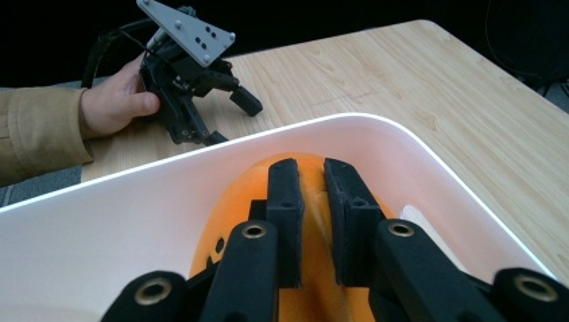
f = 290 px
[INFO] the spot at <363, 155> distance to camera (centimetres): 18.4
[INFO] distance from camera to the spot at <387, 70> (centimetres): 44.7
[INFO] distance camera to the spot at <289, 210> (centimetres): 7.4
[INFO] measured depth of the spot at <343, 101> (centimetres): 40.4
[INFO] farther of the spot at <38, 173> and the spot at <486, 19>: spot at <486, 19>
